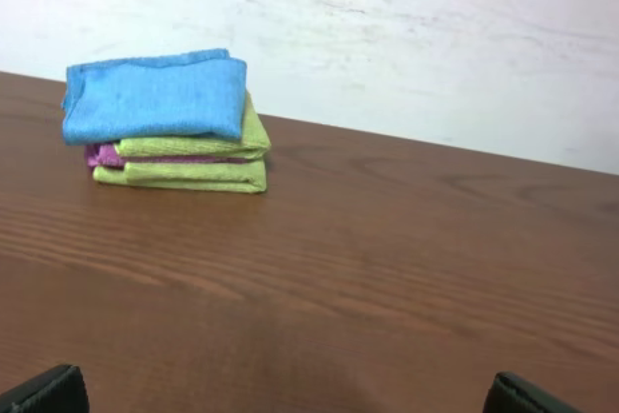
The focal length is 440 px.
Q1. Along the viewing direction, how far away is the yellow-green cloth at (218, 177)?
A1. Depth: 42.9 cm.

Q2. Determine how far the end effector tips are from the blue cloth at (165, 95).
A2. 37.1 cm in a straight line.

Q3. Before grasping the yellow-green cloth at (218, 177), does the gripper need to go left?
A3. yes

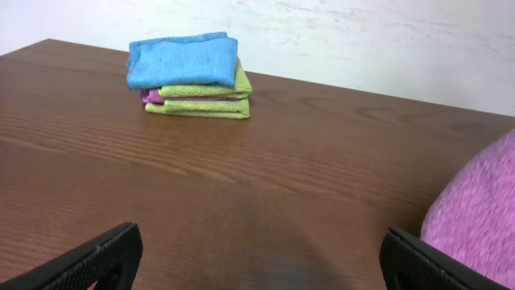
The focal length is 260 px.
Q4. Along the viewing direction, how far away is the yellow-green cloth at (217, 109)?
A4. Depth: 42.8 cm.

Q5. Determine how far the end effector tips are from the blue cloth at (190, 60).
A5. 37.1 cm in a straight line.

Q6. Before grasping the yellow-green cloth at (217, 109), does the gripper need to go left?
A6. yes

